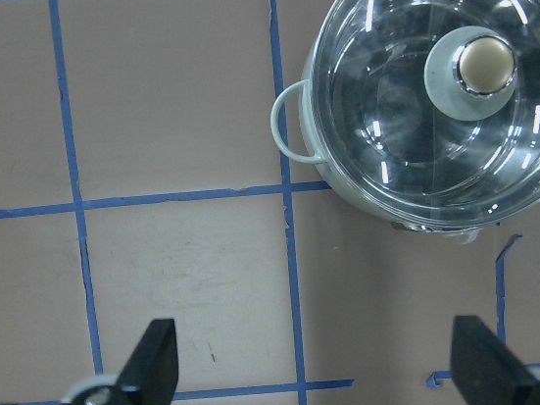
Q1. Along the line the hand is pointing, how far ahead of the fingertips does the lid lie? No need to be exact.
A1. ~20 cm.

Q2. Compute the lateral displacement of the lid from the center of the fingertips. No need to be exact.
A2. 11 cm right.

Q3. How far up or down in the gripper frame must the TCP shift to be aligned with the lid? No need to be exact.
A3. 10 cm up.

